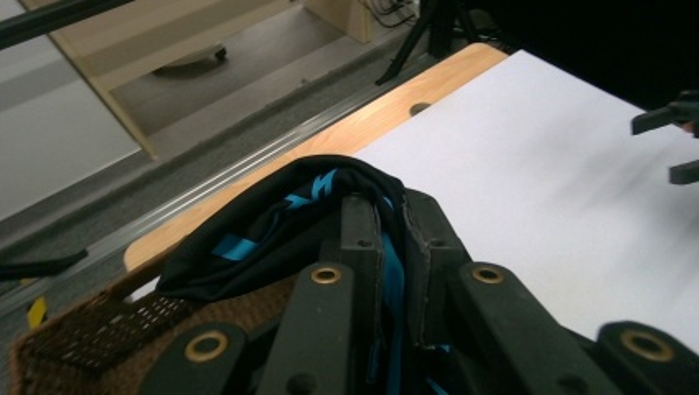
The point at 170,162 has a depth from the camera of 144.1 cm.
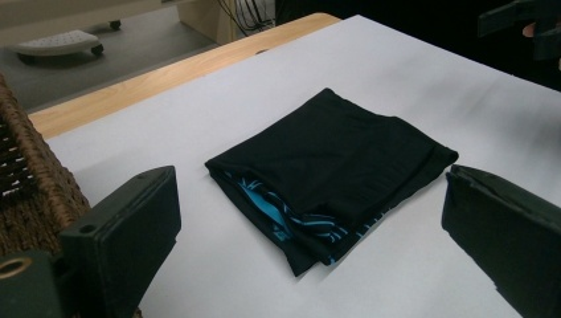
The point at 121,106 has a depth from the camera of 40.3 cm.
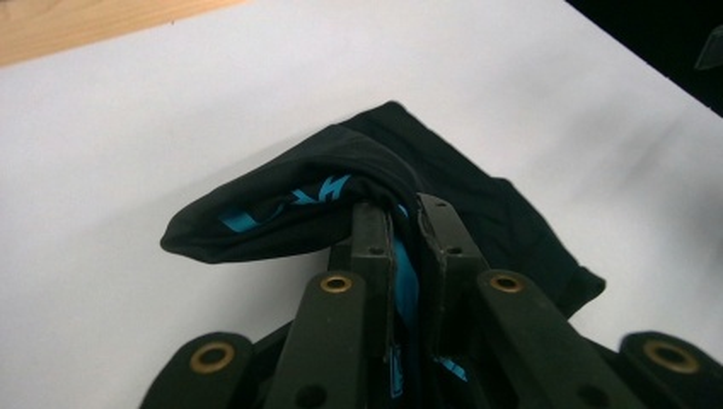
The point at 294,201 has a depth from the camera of 12.3 cm.
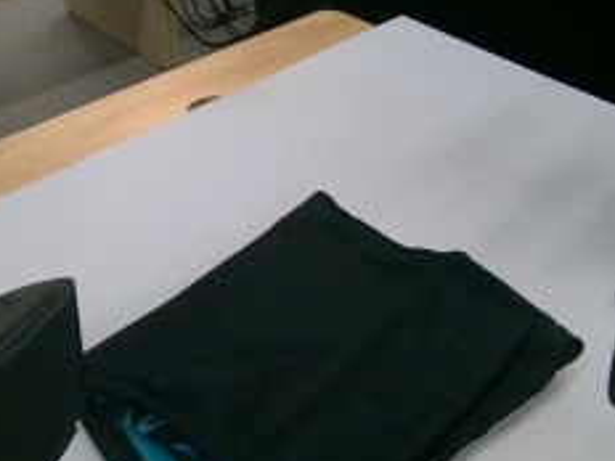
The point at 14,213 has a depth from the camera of 37.5 cm.
